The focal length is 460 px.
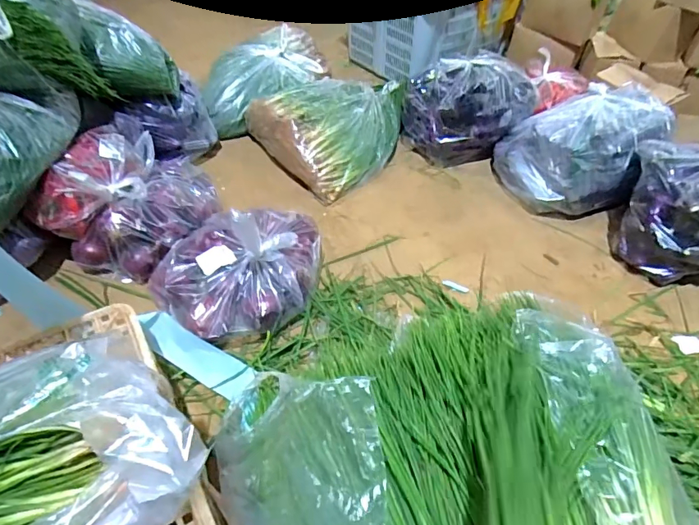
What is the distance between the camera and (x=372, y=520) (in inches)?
19.02

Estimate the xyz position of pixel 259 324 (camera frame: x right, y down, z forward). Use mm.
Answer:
(-178, 123, 914)

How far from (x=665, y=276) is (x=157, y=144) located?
4.294 ft

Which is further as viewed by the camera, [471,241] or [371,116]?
[371,116]

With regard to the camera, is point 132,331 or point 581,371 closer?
point 581,371

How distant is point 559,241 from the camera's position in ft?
4.053

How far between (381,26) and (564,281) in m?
1.136

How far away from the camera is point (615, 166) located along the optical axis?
1.184m

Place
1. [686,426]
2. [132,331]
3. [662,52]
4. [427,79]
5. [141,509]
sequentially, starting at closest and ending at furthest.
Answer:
1. [141,509]
2. [132,331]
3. [686,426]
4. [427,79]
5. [662,52]

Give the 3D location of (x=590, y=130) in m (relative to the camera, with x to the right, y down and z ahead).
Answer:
(0.603, -0.332, 1.154)

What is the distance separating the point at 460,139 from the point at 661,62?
33.52 inches

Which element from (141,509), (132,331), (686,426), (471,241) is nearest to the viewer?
(141,509)

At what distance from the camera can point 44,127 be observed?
3.022 feet

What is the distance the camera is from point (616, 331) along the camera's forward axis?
40.58 inches

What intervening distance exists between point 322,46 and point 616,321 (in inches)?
66.33

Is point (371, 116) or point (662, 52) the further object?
point (662, 52)

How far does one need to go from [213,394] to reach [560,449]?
604mm

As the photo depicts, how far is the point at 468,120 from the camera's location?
1.330m

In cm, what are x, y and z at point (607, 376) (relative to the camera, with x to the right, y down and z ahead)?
(35.2, 15.6, 62.9)

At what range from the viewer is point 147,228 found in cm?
100.7

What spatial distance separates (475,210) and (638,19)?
3.205 feet

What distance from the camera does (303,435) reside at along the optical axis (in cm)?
60.9

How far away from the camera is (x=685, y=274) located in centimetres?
108.6
